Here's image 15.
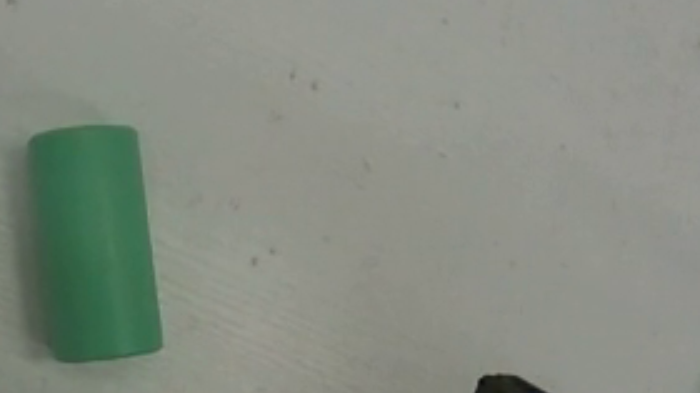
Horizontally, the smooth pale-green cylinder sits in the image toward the left.
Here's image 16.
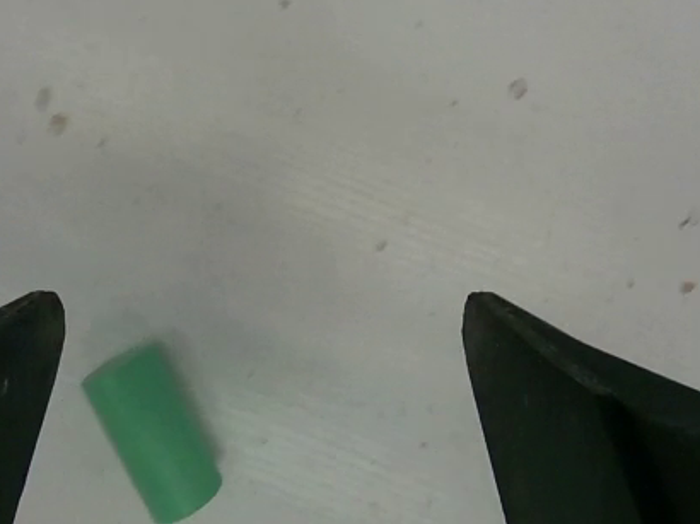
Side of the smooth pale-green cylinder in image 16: left.
